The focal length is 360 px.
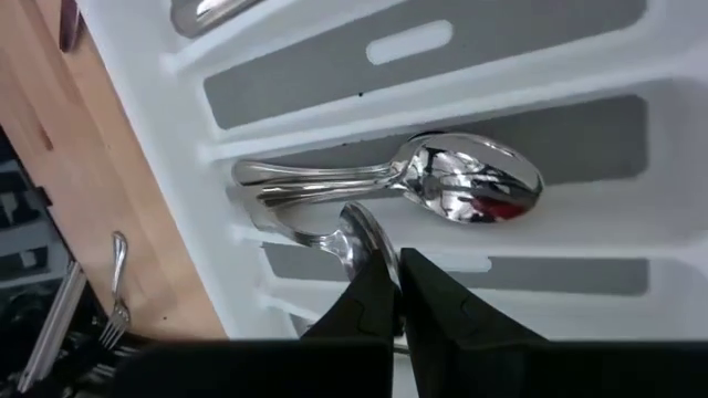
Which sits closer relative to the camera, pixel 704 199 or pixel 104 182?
pixel 704 199

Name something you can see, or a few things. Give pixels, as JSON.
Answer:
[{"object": "spoon", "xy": [356, 234]}]

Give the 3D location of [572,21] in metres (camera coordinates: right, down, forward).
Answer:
(0.085, -0.070, 0.137)

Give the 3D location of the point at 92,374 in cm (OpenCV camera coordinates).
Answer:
(-33.5, 22.0, 45.5)

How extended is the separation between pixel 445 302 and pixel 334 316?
0.89 inches

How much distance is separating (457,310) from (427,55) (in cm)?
13.4

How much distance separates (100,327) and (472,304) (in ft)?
1.83

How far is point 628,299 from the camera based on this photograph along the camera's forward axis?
16.5 centimetres

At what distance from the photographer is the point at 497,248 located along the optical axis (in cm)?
18.6

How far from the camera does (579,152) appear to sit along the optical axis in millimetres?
153

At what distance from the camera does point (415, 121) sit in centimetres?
17.9

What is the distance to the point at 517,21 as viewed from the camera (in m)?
0.14

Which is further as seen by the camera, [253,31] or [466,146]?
[253,31]

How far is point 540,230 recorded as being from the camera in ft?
0.56

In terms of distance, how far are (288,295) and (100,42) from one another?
0.641 feet

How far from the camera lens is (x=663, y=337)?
164 millimetres

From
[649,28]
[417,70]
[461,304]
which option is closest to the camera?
[461,304]

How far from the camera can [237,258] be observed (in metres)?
0.26
